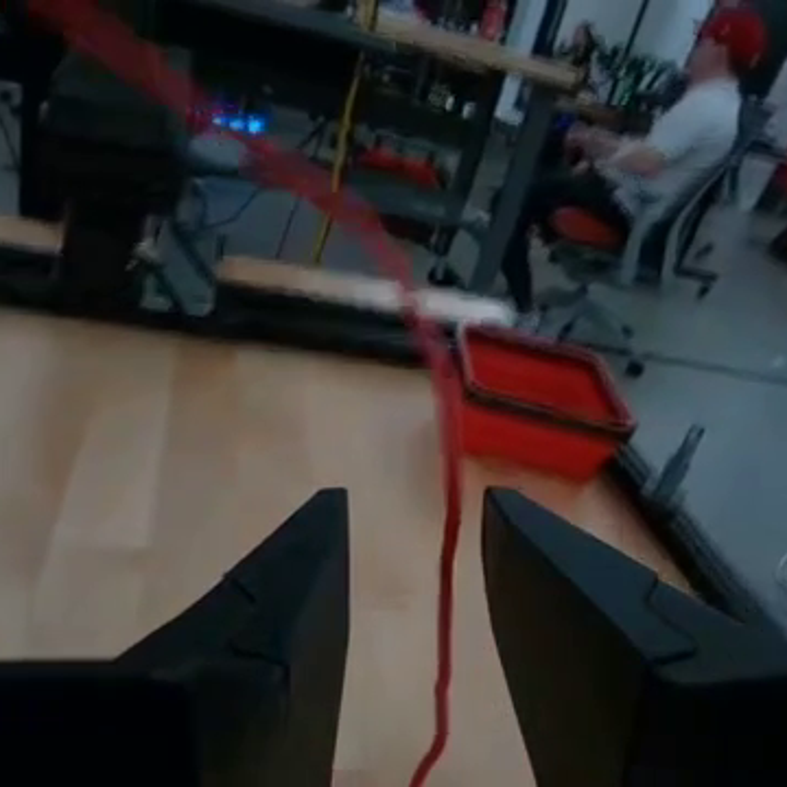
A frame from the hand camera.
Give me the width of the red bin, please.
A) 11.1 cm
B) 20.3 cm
A
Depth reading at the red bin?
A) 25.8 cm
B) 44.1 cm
B
